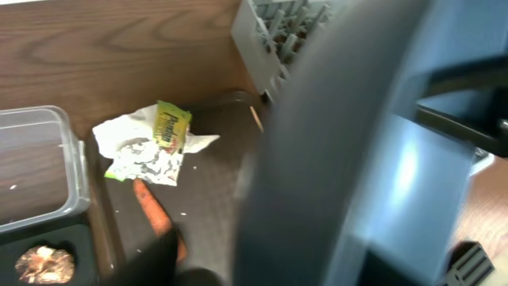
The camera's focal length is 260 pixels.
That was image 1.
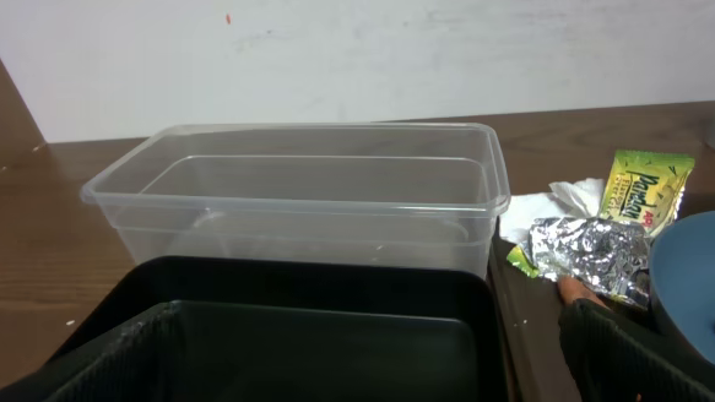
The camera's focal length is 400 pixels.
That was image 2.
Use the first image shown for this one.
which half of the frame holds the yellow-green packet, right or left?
Left
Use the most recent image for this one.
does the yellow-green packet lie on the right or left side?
Right
